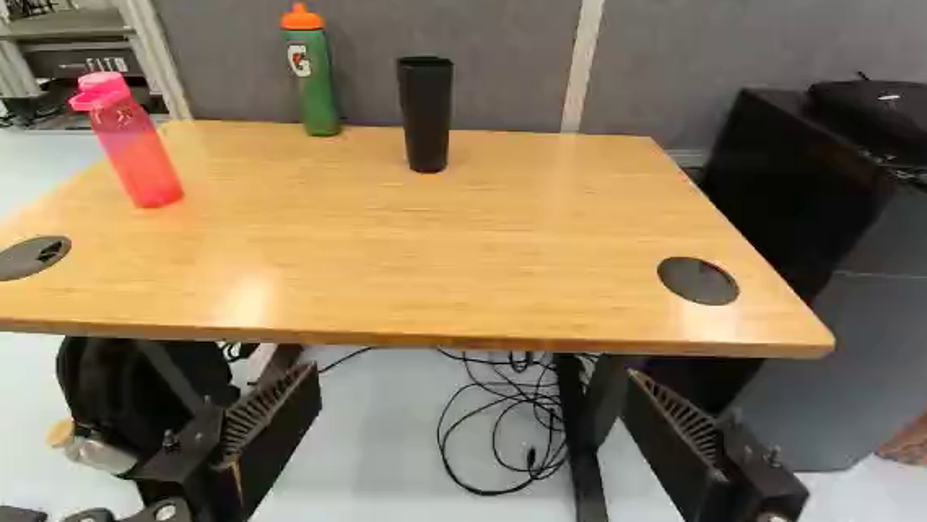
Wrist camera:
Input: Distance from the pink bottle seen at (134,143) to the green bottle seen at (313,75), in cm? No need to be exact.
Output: About 33 centimeters.
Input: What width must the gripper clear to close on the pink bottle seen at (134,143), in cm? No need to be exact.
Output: About 7 centimeters across.
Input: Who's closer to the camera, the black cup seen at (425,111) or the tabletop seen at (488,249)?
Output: The tabletop, it seems.
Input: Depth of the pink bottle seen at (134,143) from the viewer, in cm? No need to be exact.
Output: About 50 centimeters.
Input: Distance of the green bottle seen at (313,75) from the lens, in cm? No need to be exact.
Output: Somewhere near 72 centimeters.
